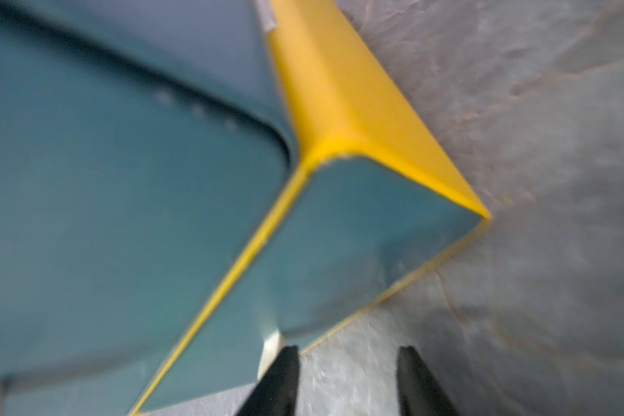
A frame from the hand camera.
Let me know the depth of the white handle at (271, 346). Give it in inches. Digits only. 4.1
Say whether the arm needs to shift left or right to align with the white handle at (271, 346). left
